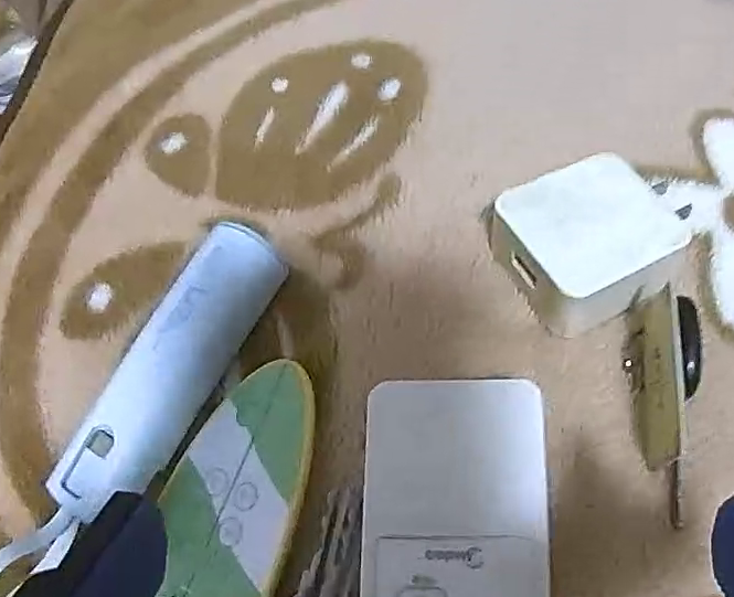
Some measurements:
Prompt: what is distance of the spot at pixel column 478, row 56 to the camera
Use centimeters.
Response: 27

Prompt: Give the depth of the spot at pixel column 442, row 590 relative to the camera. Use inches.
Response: 6

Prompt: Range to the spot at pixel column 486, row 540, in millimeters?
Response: 167

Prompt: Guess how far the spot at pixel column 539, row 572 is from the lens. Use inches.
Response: 6

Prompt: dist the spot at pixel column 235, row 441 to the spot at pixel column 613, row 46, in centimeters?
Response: 22

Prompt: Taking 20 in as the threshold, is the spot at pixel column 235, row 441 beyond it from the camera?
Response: No.

